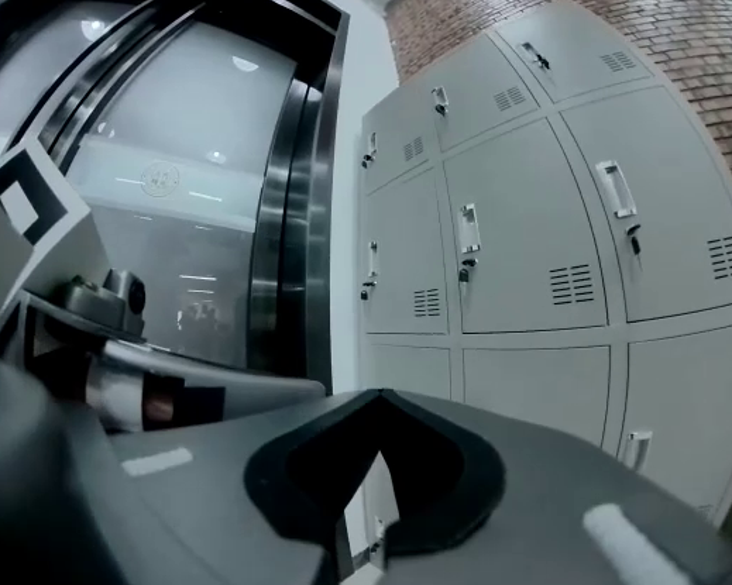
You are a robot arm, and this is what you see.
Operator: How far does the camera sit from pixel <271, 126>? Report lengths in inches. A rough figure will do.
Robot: 30 in.
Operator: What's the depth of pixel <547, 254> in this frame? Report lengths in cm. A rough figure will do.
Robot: 28 cm.
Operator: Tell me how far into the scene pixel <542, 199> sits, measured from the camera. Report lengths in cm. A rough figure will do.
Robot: 29 cm.
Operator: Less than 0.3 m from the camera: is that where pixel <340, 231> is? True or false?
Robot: False.
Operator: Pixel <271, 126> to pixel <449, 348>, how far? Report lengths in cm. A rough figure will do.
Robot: 108 cm.
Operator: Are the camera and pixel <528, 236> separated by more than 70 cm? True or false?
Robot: False.
